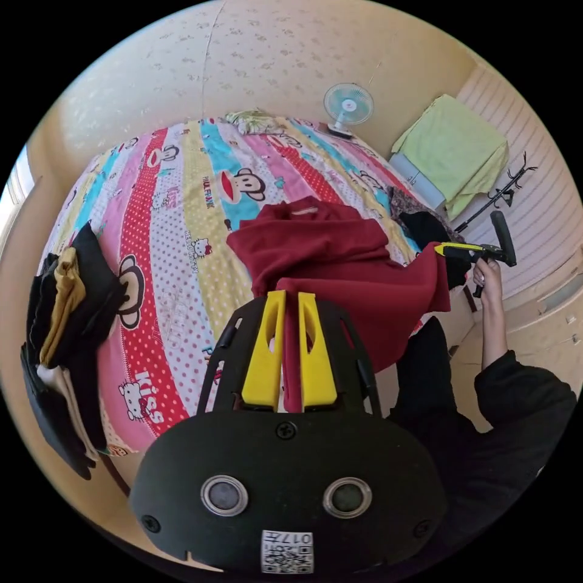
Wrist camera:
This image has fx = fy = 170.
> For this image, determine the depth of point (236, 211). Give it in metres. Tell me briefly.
The camera sees point (236, 211) at a depth of 0.473 m.
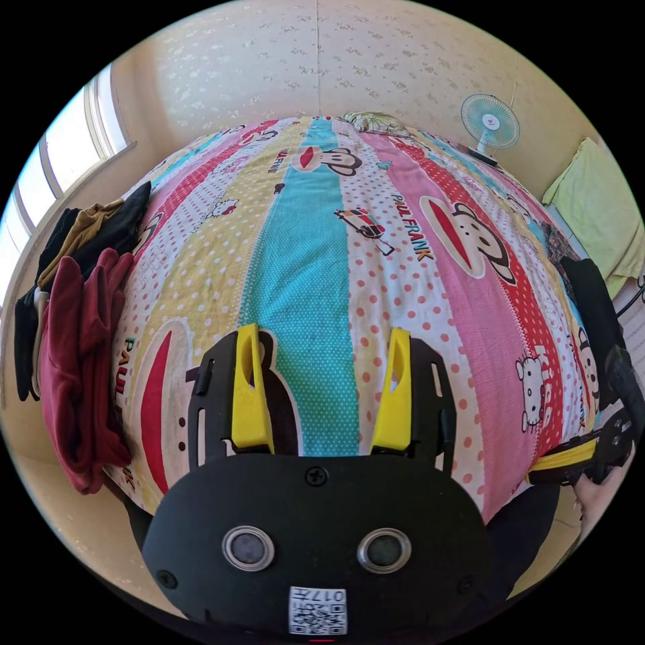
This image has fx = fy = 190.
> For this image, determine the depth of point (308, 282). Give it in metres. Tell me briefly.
The camera sees point (308, 282) at a depth of 0.191 m.
